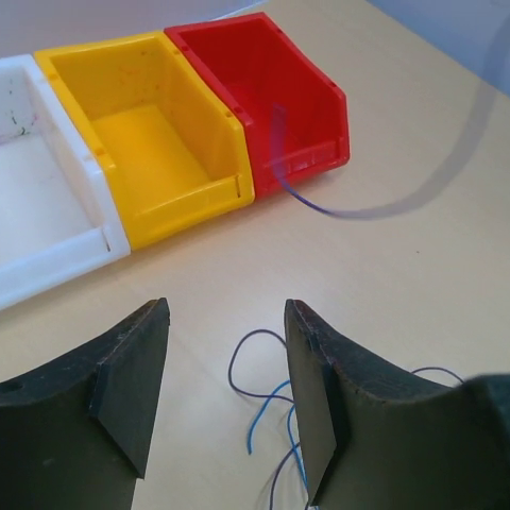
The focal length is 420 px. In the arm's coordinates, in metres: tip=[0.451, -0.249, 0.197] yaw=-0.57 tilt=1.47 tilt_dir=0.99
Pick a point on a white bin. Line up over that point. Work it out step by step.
White bin: pixel (6, 202)
Going straight down, the gripper lands at: (190, 417)
Error right in the picture ≈ -0.168 m
Error up in the picture ≈ 0.164 m
Picture right, in the arm's axes = (cos(yaw), sin(yaw)) = (cos(-0.57), sin(-0.57)) = (0.842, -0.540)
Picture up, in the arm's axes = (-sin(yaw), cos(yaw)) = (0.540, 0.842)
Move = error right * picture right + error up * picture up = -0.168 * (0.842, -0.540) + 0.164 * (0.540, 0.842) = (-0.053, 0.229) m
Target = tip + move = (0.451, -0.249) + (-0.053, 0.229) = (0.398, -0.020) m
Length of the move = sqrt((-0.053)^2 + 0.229^2) = 0.235 m
Lined up already (within 0.02 m)? 0.235 >= 0.02, so no
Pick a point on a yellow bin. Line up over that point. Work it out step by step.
Yellow bin: pixel (167, 142)
Going straight down, the gripper lands at: (190, 417)
Error right in the picture ≈ -0.043 m
Error up in the picture ≈ 0.261 m
Picture right, in the arm's axes = (cos(yaw), sin(yaw)) = (cos(-0.57), sin(-0.57)) = (0.842, -0.540)
Picture up, in the arm's axes = (-sin(yaw), cos(yaw)) = (0.540, 0.842)
Move = error right * picture right + error up * picture up = -0.043 * (0.842, -0.540) + 0.261 * (0.540, 0.842) = (0.105, 0.243) m
Target = tip + move = (0.451, -0.249) + (0.105, 0.243) = (0.556, -0.006) m
Length of the move = sqrt(0.105^2 + 0.243^2) = 0.265 m
Lined up already (within 0.02 m)? 0.265 >= 0.02, so no
